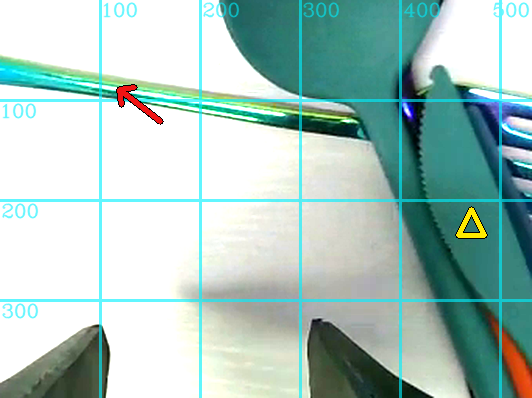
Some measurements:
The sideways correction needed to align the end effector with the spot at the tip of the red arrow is 0.8 inches to the left.
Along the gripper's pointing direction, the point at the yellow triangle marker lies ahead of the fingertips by 0.2 inches.
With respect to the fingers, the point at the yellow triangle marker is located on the right.
